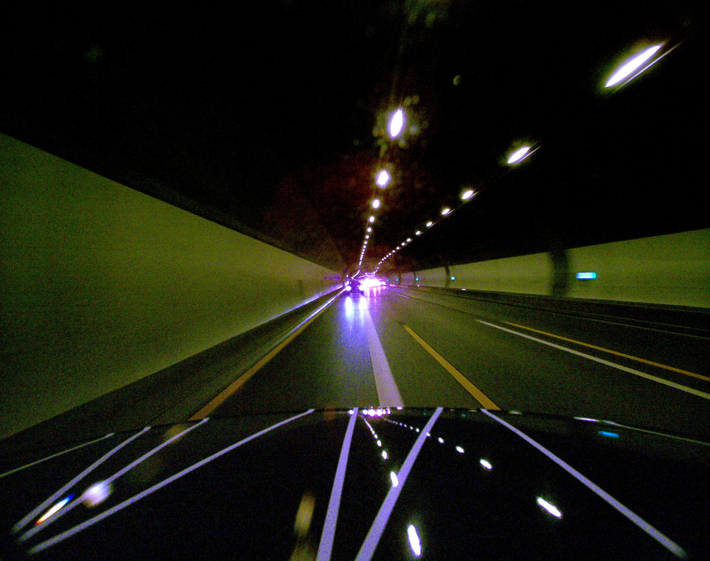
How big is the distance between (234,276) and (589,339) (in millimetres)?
10730

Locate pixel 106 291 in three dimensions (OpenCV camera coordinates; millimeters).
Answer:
(-3679, 124, 3667)

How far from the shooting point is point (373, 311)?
15.1m

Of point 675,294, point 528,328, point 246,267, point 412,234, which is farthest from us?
point 412,234

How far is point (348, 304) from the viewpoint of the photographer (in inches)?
678

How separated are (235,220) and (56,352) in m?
4.72

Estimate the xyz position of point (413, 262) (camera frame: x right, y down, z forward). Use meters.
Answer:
(11.28, -4.18, 49.61)

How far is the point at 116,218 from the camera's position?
3765mm

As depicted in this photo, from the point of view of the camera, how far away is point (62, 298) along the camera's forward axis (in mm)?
3125

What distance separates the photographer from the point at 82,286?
132 inches

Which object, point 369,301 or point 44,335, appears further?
point 369,301

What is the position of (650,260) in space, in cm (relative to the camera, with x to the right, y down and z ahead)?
(1296, -99, 1100)

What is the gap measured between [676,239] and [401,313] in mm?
11471

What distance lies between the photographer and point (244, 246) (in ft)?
25.9

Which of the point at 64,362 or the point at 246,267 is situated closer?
the point at 64,362

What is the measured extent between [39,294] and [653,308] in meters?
18.5

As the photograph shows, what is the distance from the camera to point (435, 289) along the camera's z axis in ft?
134

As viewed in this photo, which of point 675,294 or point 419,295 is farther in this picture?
point 419,295

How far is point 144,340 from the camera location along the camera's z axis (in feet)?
13.7

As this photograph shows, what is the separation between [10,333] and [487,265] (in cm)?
2741

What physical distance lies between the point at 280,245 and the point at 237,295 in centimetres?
418

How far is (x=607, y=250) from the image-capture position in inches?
497

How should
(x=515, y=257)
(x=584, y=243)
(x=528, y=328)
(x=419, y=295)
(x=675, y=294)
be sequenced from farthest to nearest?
(x=419, y=295)
(x=515, y=257)
(x=584, y=243)
(x=675, y=294)
(x=528, y=328)
